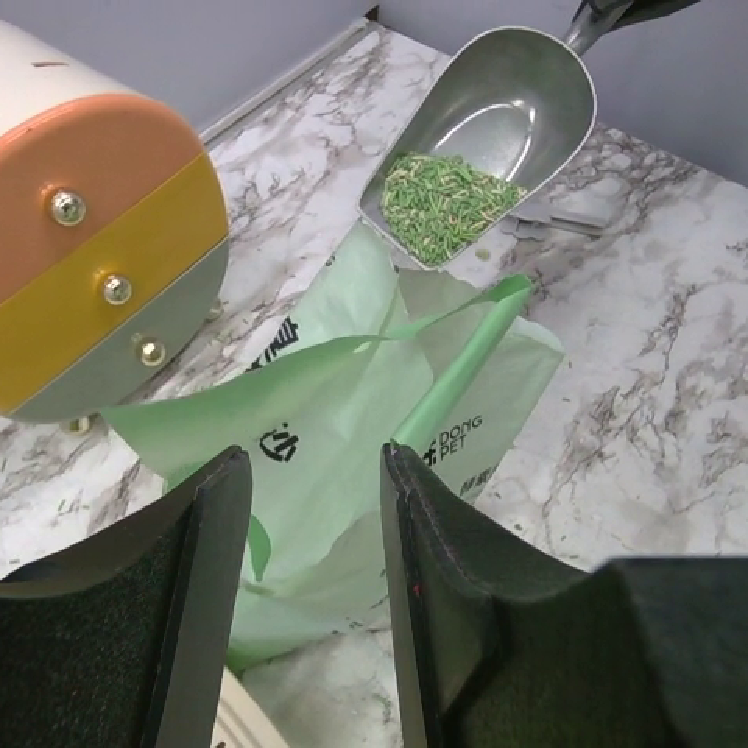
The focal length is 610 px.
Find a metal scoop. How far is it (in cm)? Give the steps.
Location: (513, 105)
Endpoints: (457, 53), (579, 149)
Apparent size = √((579 - 457)² + (149 - 53)²) = 155 px
Actual size ≈ 8.1 cm
Depth = focal length · actual size / apparent size = 610 · 8.1 / 155 = 31.9 cm
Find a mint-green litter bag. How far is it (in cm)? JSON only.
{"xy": [385, 351], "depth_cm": 27.0}
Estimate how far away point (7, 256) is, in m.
0.354
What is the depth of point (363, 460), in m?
0.278
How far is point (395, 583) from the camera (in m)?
0.114
